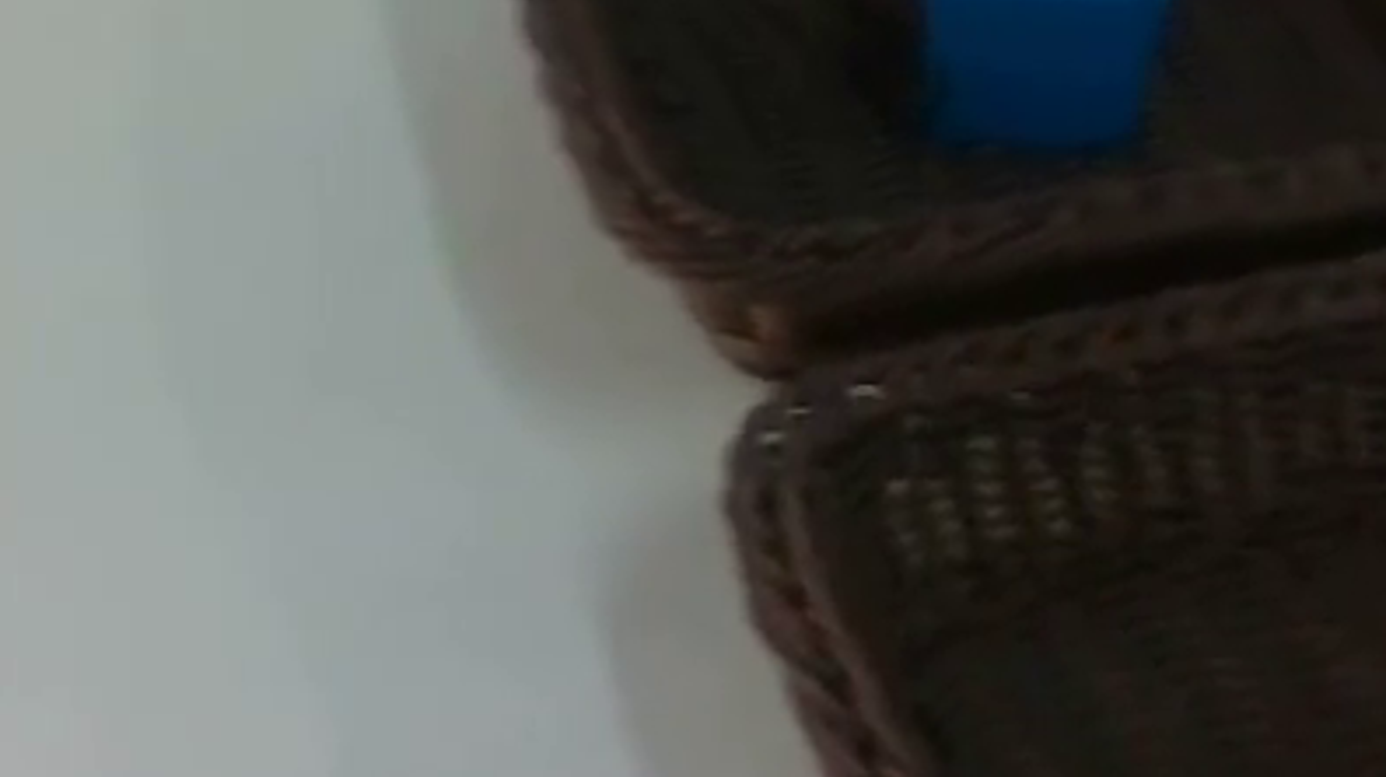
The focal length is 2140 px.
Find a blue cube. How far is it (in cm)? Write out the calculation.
Position in the image: (1044, 26)
Endpoints: (929, 1), (1167, 1)
Size in pixels = 1167 - 929 = 238 px
Real size ≈ 5.3 cm
Depth = focal length * real size / size in pixels = 2140 * 5.3 / 238 = 47.7 cm
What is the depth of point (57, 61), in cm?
58.6
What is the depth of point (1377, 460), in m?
0.464
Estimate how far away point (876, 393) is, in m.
0.431
